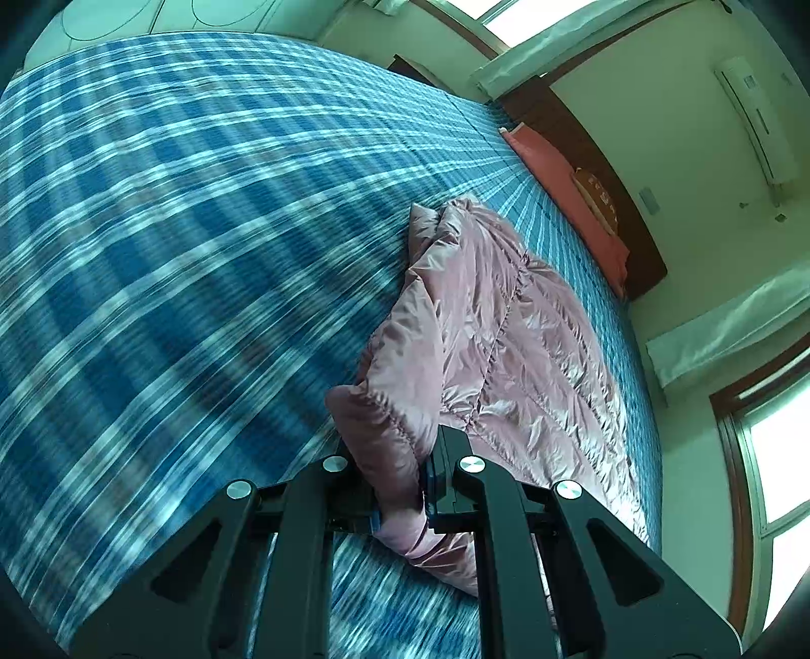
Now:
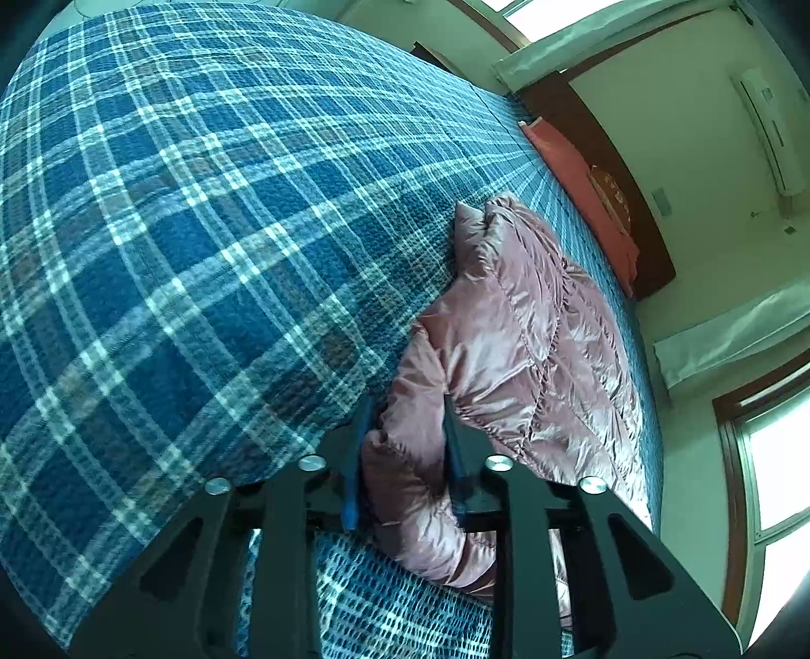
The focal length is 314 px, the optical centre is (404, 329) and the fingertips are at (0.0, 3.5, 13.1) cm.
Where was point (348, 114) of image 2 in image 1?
[290, 134]
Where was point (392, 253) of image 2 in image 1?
[319, 263]
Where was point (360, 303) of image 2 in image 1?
[280, 311]
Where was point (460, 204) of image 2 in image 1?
[415, 206]
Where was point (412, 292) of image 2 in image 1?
[338, 299]
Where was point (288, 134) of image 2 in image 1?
[224, 160]
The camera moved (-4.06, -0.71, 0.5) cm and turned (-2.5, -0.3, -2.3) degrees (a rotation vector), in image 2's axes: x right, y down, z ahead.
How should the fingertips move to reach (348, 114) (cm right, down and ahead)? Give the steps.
Match in image 1: (290, 134)
Lens distortion: too large to triangulate
Depth: about 19.6 cm
Right of the camera: about -4.3 cm
Down from the camera: about -16.4 cm
Offset = (right, down, depth) - fingertips = (-4.3, -16.4, 19.6) - (0.0, 3.5, 13.1) = (-4.3, -19.9, 6.5) cm
If I closed now, would that point be between the fingertips? no
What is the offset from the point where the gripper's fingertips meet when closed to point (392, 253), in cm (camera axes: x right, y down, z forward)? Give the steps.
Match in image 1: (319, 263)
Lens distortion: small
With the camera's turn undone = (319, 263) rotated by (2.5, 0.3, 2.3) degrees = (323, 245)
Disparity in x = 323 - 392 = -69 px
Pixels from centre = 323 - 404 = -81 px
Depth = (focal length * move right - pixels from centre * move ahead) / disparity = (314 * (-4.06) - (-81) * 0.5) / (-69) = (-1274.84 - (-40.5)) / (-69) = -1234.34 / (-69) = 17.9 cm
Right of the camera = (x - centre x) * depth / focal length = (392 - 404) * 17.9 / 314 = -0.7 cm
Down from the camera = (y - centre y) * depth / focal length = (253 - 329) * 17.9 / 314 = -4.3 cm
Offset = (right, down, depth) - fingertips = (-0.7, -4.3, 17.9) - (0.0, 3.5, 13.1) = (-0.7, -7.8, 4.8) cm
If I closed now, would that point be between the fingertips? no
